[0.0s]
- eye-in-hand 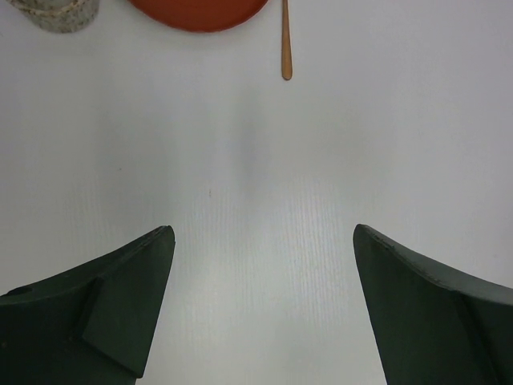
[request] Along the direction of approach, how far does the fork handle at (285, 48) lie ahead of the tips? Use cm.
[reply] 25 centimeters
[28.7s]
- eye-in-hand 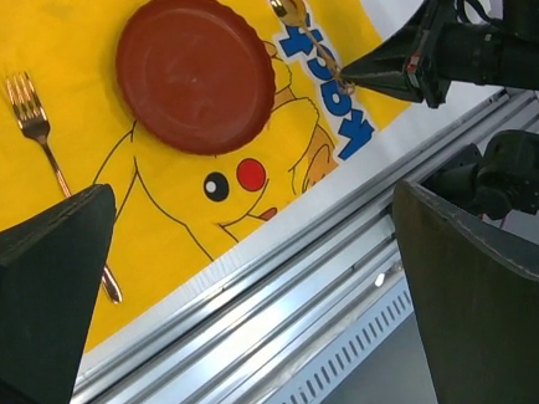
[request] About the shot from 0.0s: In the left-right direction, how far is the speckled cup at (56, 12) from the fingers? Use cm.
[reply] 17 centimeters left
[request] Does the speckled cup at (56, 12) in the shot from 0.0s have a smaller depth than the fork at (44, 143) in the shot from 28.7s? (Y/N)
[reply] Y
